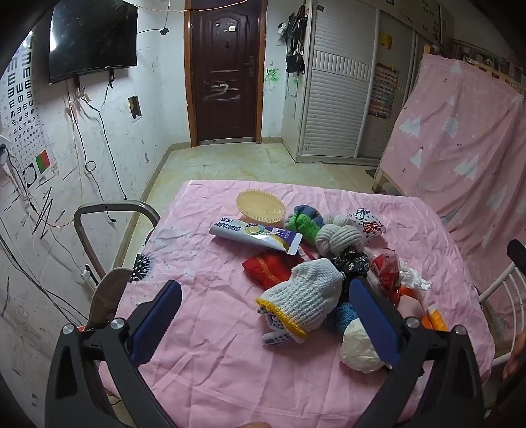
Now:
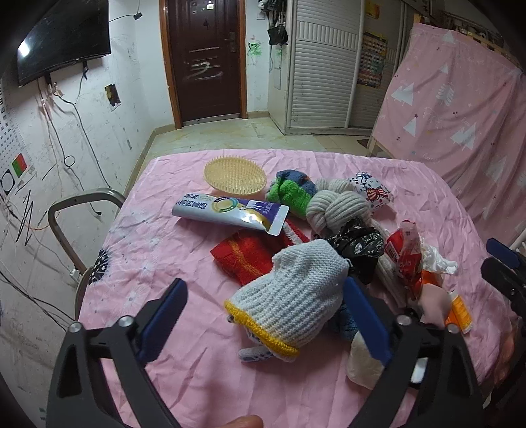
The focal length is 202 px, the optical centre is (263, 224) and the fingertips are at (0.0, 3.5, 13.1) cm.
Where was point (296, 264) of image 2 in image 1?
[308, 273]
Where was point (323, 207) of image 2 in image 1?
[328, 236]
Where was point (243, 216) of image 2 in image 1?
[268, 240]
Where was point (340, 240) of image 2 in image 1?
[338, 261]
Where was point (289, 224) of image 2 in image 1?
[302, 247]
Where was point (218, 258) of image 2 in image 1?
[248, 269]
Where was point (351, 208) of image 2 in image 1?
[348, 238]
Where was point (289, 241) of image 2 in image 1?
[301, 260]
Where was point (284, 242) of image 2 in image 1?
[298, 260]
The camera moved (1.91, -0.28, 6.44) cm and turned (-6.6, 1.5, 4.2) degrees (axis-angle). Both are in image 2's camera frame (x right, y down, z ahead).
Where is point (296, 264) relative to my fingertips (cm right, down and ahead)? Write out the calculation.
Same point in image 1: (308, 273)
Lens distortion: small
Corrected for the turn = (308, 273) rotated by (6.6, -1.5, -4.2) degrees = (304, 246)
Shift in y = 246 - 264 = -18 px
Pixels from centre = 246 - 224 = 22 px
Depth = (focal length · move down - pixels from centre · move ahead) / shift = (202 · (-0.28) - 22 · 6.44) / (-18) = (-56.56 - 141.68) / (-18) = -198.24 / (-18) = 11.0 cm
Right of the camera = (x - centre x) · depth / focal length = (296 - 263) · 11.0 / 202 = 1.8 cm
Down from the camera = (y - centre y) · depth / focal length = (264 - 224) · 11.0 / 202 = 2.2 cm
From the fingertips = (right, down, depth) - fingertips = (1.8, 2.2, 11.0) - (0.0, 3.5, 13.1) = (1.8, -1.3, -2.1) cm
Would the fingertips close on that exact spot? maybe
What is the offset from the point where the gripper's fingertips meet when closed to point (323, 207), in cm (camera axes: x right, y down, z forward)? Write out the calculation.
Same point in image 1: (328, 236)
Lens distortion: small
Corrected for the turn = (328, 236) rotated by (6.6, -1.5, -4.2) degrees = (322, 208)
Shift in x = 322 - 323 = -1 px, too small to triangulate
Estimated depth ≈ 17.9 cm
Right of the camera = (x - centre x) · depth / focal length = (323 - 263) · 17.9 / 202 = 5.3 cm
Down from the camera = (y - centre y) · depth / focal length = (207 - 224) · 17.9 / 202 = -1.5 cm
From the fingertips = (right, down, depth) - fingertips = (5.3, -1.5, 17.9) - (0.0, 3.5, 13.1) = (5.3, -5.0, 4.8) cm
Would the fingertips close on that exact spot? no
